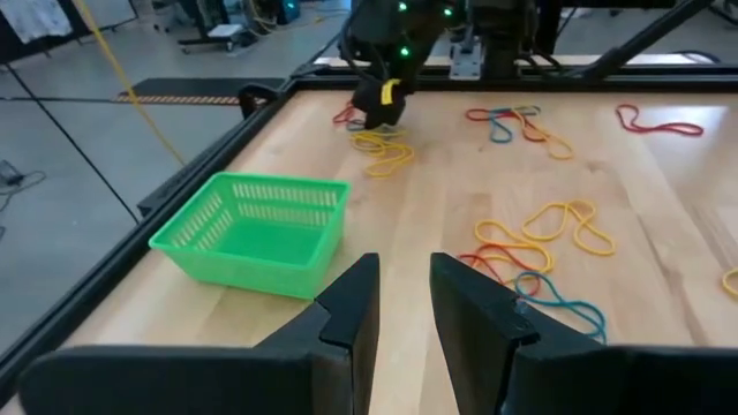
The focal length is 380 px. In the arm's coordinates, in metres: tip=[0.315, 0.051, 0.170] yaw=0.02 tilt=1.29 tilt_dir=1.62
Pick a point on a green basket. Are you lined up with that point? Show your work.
Green basket: at (251, 234)
Where the gripper would land if lowered vertically: below the picture
Gap right in the picture ≈ -0.152 m
Gap up in the picture ≈ 0.227 m
Picture right, in the arm's axes = (cos(yaw), sin(yaw)) = (cos(0.02), sin(0.02)) = (1.000, 0.020)
Picture up, in the arm's axes = (-sin(yaw), cos(yaw)) = (-0.020, 1.000)
Move = gap right × picture right + gap up × picture up = -0.152 × (1.000, 0.020) + 0.227 × (-0.020, 1.000) = (-0.157, 0.224) m
New position = tip + move = (0.315, 0.051) + (-0.157, 0.224) = (0.158, 0.275) m
Distance to move = √((-0.157)² + 0.224²) = 0.274 m
Lined up (within 0.02 m)? 0.274 ≥ 0.02, so no
